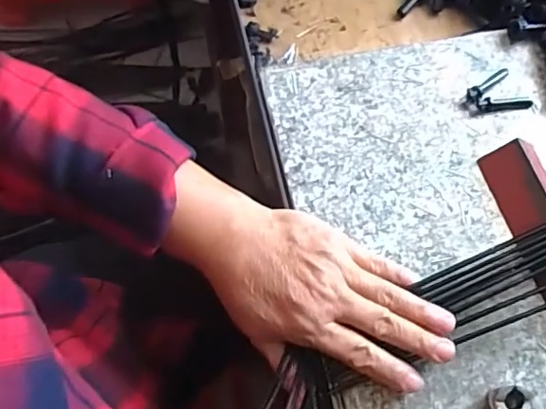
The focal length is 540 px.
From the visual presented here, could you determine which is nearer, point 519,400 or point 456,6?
point 519,400

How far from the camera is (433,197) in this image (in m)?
0.39

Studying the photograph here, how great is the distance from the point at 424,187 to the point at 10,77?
282 mm

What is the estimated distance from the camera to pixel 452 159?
40.2 centimetres

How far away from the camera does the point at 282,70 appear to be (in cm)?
42.5

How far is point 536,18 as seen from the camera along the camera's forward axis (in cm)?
44.1

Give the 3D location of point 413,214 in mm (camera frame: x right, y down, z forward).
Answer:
(104, 7, 386)

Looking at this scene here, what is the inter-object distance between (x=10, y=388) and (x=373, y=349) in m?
0.19

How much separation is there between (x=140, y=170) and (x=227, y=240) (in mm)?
67

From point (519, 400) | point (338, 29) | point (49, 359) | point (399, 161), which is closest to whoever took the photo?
point (49, 359)

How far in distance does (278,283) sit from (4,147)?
18.2 centimetres

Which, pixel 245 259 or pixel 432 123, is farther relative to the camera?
pixel 432 123

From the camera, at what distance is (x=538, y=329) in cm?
36.1

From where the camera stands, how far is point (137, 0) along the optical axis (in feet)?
4.49

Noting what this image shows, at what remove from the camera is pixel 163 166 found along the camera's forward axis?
0.34m

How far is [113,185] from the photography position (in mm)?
345

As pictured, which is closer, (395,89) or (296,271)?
(296,271)

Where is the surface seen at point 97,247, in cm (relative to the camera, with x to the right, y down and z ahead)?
(-17.7, 4.1, 59.5)

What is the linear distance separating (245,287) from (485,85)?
9.99 inches

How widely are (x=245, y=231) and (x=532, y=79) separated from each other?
277mm

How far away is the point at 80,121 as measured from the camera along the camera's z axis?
1.163 feet

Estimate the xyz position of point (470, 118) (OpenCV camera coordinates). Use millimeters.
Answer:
(161, -70, 417)

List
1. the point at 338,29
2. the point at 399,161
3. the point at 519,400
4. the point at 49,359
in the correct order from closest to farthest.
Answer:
the point at 49,359 → the point at 519,400 → the point at 399,161 → the point at 338,29
